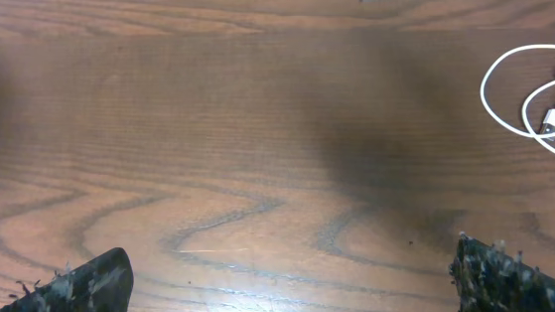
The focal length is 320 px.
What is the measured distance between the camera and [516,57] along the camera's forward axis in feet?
1.007

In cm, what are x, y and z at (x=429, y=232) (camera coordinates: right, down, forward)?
(13.0, 6.5, 27.2)

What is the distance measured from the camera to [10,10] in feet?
1.288

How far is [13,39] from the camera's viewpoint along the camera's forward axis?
38.0cm

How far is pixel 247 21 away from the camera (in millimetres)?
352

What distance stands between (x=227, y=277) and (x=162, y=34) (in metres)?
0.267

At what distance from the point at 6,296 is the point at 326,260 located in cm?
29.7

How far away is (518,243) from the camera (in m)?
0.261

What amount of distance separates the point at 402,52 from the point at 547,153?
0.521ft

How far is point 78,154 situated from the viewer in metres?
0.330

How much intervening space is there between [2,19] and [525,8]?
583 mm

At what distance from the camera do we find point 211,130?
32.1 cm

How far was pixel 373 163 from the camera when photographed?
0.294 meters

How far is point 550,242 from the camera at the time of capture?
0.259m

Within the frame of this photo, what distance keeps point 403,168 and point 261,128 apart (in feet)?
0.452

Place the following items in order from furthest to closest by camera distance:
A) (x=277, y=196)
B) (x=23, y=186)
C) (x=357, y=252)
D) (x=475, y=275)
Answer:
(x=23, y=186), (x=277, y=196), (x=357, y=252), (x=475, y=275)

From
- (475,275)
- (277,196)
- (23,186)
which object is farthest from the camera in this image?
(23,186)

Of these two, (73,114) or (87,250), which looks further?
(73,114)

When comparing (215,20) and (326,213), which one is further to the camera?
(215,20)

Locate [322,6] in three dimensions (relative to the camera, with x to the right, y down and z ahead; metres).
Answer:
(0.048, -0.161, 0.347)

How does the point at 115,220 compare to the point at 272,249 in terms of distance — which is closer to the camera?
the point at 272,249

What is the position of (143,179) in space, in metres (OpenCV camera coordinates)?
(-0.131, 0.023, 0.315)
